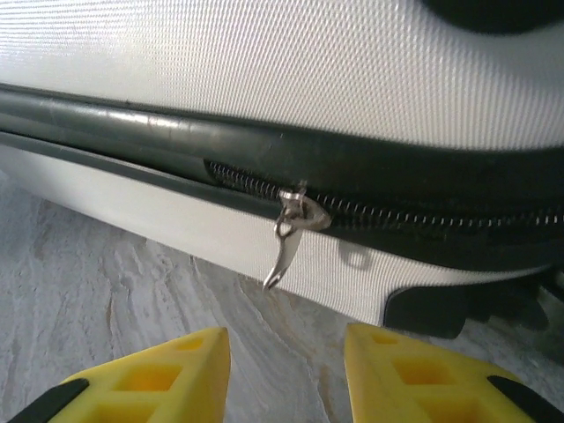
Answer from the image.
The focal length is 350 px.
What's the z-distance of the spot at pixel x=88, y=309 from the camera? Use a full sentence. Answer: The estimated depth of the spot at pixel x=88, y=309 from the camera is 208mm.
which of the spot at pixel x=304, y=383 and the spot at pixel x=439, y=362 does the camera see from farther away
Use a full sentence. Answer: Checking the spot at pixel x=304, y=383 against the spot at pixel x=439, y=362, the farther from the camera turns out to be the spot at pixel x=304, y=383.
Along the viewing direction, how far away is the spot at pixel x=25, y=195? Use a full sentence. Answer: From the lens, the spot at pixel x=25, y=195 is about 296mm away.
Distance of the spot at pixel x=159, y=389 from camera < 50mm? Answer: nope
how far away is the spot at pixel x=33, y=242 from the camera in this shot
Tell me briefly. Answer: The scene depth at the spot at pixel x=33, y=242 is 255mm.
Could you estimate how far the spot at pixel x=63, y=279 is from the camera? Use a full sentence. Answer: Relative to the camera, the spot at pixel x=63, y=279 sits at a depth of 226mm.
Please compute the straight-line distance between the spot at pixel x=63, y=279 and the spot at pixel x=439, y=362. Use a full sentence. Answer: A string stretched from the spot at pixel x=63, y=279 to the spot at pixel x=439, y=362 would measure 238mm.
